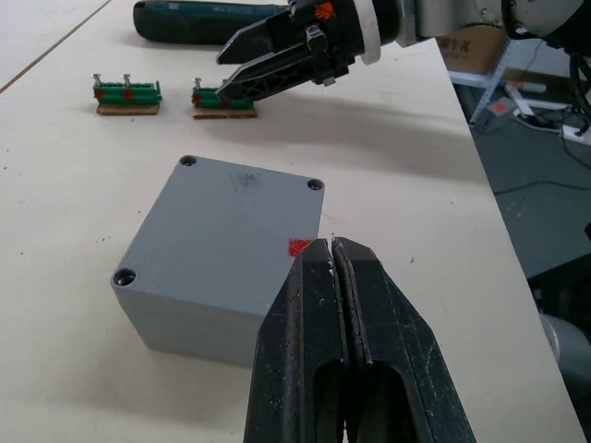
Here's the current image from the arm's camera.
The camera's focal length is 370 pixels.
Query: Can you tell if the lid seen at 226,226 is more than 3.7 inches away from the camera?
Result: yes
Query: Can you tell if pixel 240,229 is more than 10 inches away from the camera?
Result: no
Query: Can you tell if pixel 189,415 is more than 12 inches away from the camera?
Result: no
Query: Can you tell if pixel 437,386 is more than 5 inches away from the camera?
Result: no
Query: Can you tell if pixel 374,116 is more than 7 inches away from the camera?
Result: yes
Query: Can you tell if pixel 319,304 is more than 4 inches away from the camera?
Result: no
